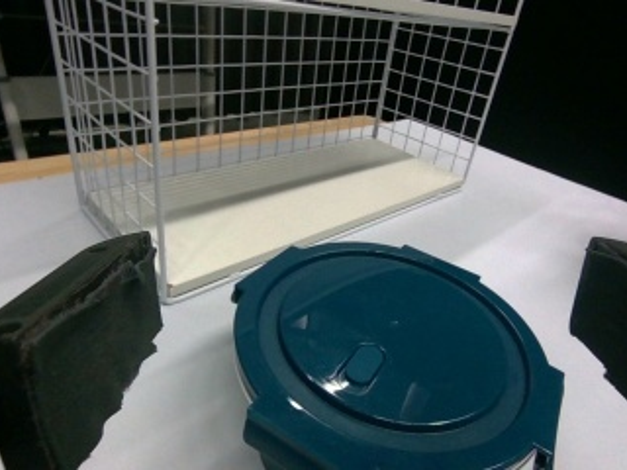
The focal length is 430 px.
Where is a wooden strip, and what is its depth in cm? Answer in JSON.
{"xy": [8, 171], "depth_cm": 41.8}
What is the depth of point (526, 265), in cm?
40.3
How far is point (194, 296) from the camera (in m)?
0.302
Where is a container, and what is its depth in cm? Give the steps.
Position in the image: (388, 357)
Edge pixels: (236, 355), (543, 355)
Span in pixels = 543 - 236 = 307 px
True span ≈ 14.1 cm
Distance from the camera = focal length * true span / span in pixels = 430 * 14.1 / 307 = 19.7 cm
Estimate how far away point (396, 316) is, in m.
0.207
